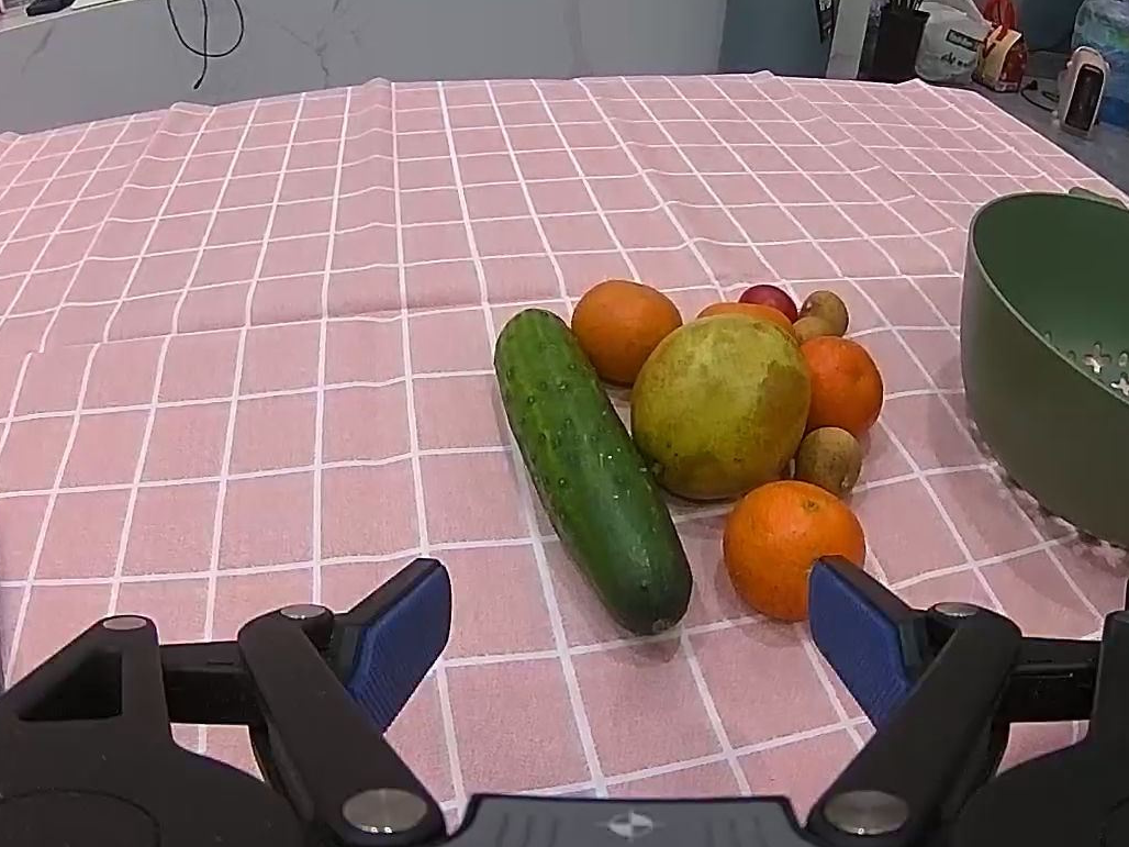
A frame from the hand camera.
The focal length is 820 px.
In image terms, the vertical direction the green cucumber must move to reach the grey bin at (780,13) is up.
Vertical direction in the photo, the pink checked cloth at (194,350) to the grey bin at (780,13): up.
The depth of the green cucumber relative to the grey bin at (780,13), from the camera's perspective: closer.
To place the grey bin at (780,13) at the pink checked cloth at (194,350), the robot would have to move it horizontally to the left in the image.
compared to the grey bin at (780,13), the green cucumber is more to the left in this shot.
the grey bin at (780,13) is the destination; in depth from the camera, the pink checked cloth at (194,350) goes farther
